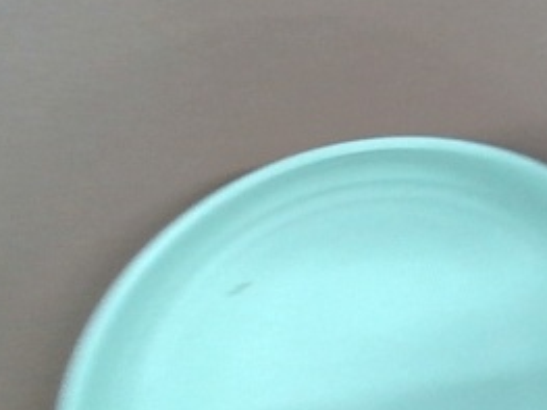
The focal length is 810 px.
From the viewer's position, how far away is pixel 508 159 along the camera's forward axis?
22.3 cm

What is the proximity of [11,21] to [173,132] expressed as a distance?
51 mm

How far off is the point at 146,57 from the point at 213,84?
0.064ft

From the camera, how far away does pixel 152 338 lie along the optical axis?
0.243 m

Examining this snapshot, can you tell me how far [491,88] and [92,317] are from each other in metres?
0.140

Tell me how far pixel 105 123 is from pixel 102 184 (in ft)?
0.057

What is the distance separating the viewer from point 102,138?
245 mm

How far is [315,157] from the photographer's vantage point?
0.224 meters

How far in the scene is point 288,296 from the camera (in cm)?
24.8

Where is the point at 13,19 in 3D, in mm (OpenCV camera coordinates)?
(-70, -50, 241)

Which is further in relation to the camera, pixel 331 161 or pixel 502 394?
pixel 502 394

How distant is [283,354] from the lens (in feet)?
0.824

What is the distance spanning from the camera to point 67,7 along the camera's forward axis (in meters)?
0.241

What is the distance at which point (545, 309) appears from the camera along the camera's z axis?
0.813 feet

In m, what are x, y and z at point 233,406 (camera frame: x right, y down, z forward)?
(-0.012, 0.063, 0.252)

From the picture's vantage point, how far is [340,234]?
244mm

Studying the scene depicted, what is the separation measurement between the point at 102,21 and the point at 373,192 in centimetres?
8.9

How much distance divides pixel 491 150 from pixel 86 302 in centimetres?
12.8

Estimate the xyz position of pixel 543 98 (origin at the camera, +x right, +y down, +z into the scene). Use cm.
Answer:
(8.4, -3.3, 24.6)
